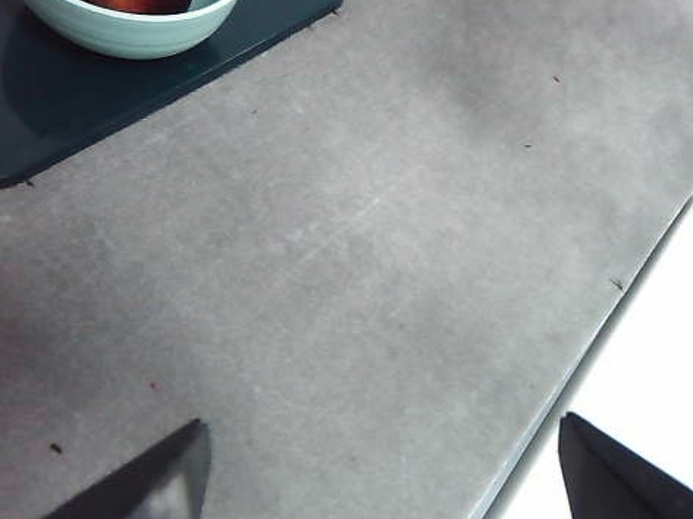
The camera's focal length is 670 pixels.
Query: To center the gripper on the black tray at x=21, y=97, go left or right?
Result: Left
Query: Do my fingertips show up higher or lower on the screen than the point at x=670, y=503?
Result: Higher
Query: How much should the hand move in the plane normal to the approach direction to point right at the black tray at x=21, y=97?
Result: Left by 17 cm; up by 4 cm
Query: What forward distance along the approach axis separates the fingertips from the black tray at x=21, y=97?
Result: 22 cm
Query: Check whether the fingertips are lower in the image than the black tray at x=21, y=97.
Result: Yes
